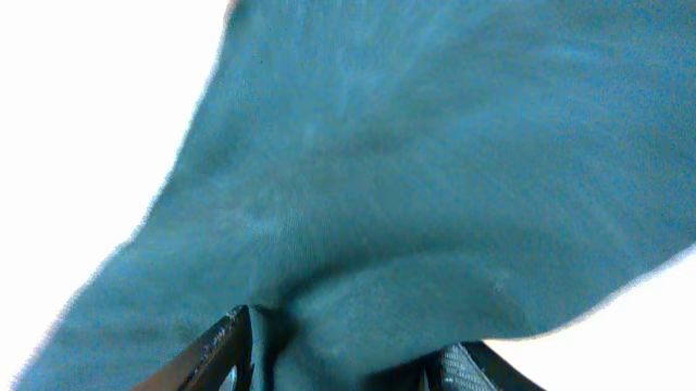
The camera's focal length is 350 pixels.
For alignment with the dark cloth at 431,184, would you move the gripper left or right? Right for the dark cloth at 431,184.
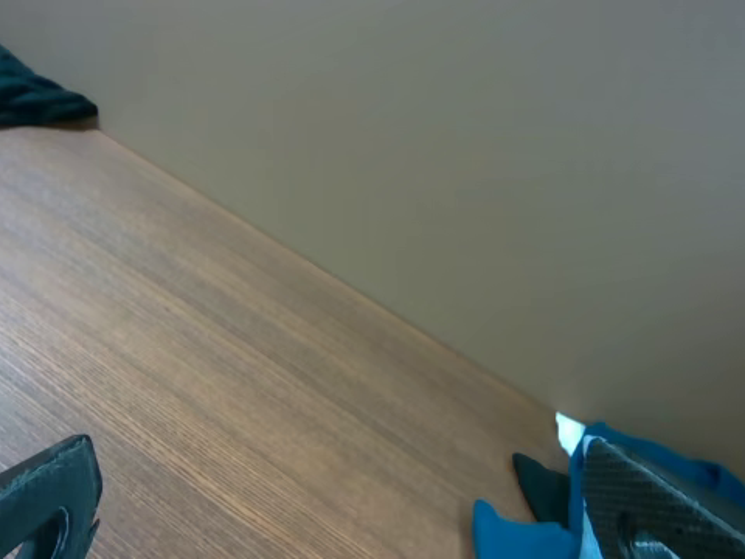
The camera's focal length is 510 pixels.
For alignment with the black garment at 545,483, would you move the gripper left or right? Right for the black garment at 545,483.
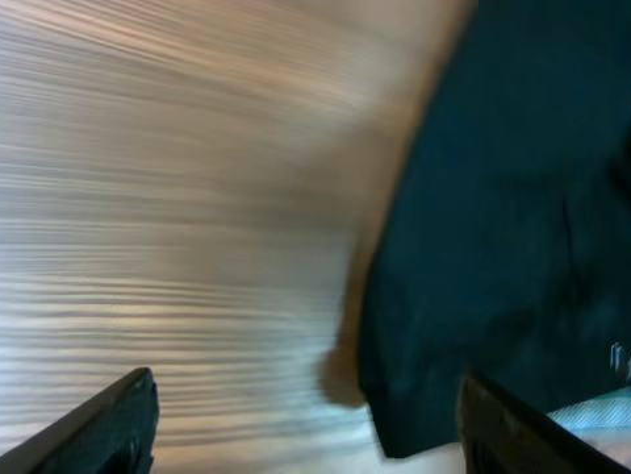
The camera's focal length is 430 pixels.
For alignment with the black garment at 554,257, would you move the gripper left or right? Right for the black garment at 554,257.
